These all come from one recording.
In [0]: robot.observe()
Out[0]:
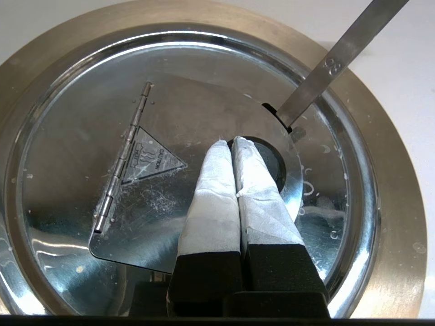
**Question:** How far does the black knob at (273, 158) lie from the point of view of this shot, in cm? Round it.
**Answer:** Around 19 cm

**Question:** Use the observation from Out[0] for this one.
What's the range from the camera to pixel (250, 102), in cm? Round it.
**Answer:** Around 22 cm

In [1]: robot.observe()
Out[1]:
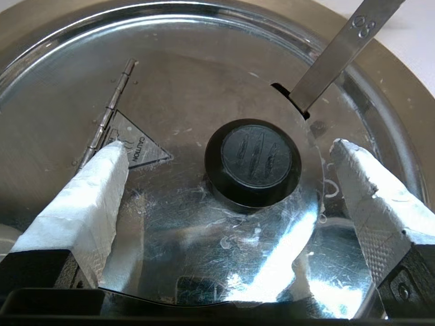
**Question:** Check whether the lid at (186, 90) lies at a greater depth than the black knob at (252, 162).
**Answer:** Yep

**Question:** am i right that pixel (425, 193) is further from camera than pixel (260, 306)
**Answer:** Yep

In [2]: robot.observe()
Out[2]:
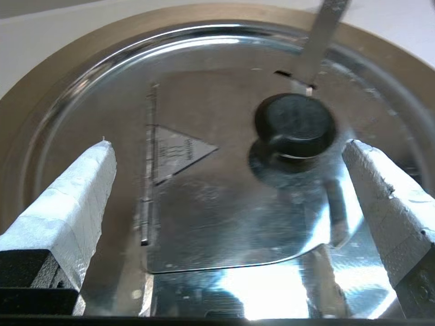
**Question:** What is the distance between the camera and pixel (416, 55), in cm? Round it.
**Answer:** Around 22 cm

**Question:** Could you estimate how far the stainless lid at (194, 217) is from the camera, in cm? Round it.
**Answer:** Around 14 cm

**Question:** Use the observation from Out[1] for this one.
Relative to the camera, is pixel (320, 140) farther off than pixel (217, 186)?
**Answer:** Yep

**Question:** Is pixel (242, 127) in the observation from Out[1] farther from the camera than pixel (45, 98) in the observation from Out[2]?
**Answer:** Nope

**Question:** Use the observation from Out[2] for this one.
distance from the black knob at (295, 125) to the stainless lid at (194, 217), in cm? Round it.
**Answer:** Around 7 cm

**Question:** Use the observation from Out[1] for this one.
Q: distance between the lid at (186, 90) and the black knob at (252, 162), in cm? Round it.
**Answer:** Around 7 cm

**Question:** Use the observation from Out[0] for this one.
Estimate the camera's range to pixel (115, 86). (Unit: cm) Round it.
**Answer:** Around 21 cm

